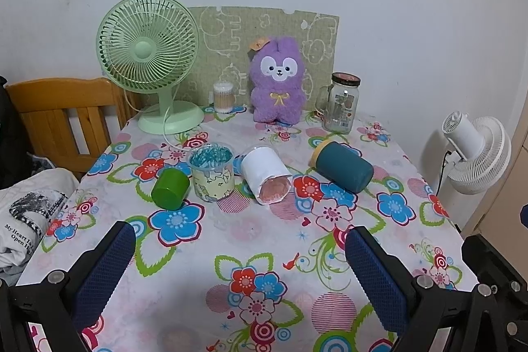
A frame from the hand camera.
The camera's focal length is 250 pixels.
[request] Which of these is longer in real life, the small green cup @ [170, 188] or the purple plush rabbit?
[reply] The purple plush rabbit.
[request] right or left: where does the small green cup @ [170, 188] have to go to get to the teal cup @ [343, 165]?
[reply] Right.
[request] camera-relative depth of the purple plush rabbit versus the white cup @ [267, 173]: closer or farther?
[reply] Farther.
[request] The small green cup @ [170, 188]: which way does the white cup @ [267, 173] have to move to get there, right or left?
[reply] Left.
